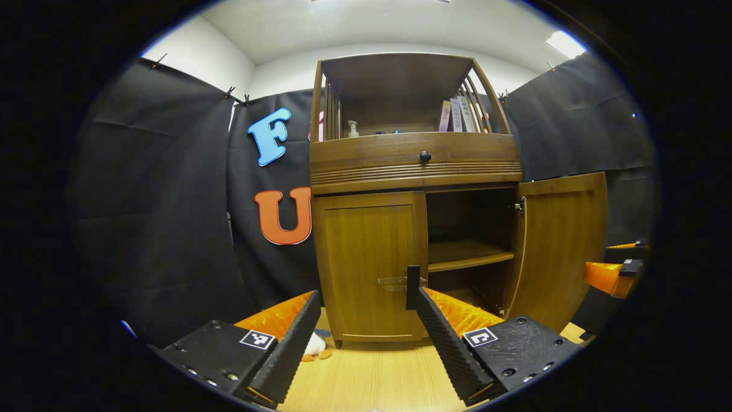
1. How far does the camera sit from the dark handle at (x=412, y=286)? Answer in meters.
0.412
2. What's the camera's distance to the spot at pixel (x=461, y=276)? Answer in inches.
29.0
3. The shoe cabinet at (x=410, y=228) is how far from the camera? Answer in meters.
0.430
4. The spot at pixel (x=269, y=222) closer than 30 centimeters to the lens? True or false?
False
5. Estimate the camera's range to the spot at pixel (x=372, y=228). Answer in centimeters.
44.2
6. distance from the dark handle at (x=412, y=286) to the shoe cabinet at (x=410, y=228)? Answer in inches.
6.2
